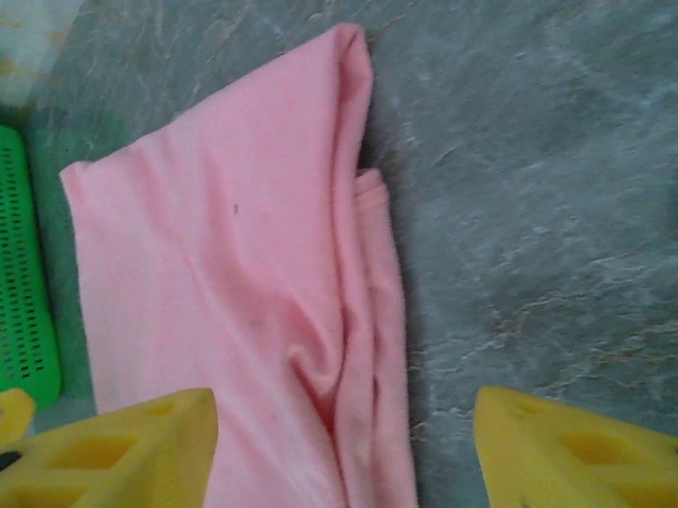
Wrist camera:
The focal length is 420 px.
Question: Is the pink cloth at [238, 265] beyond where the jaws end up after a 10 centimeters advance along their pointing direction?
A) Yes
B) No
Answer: B

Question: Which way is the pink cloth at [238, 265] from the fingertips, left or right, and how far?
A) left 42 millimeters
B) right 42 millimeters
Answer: A

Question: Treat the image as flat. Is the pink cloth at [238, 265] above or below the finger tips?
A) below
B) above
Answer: B

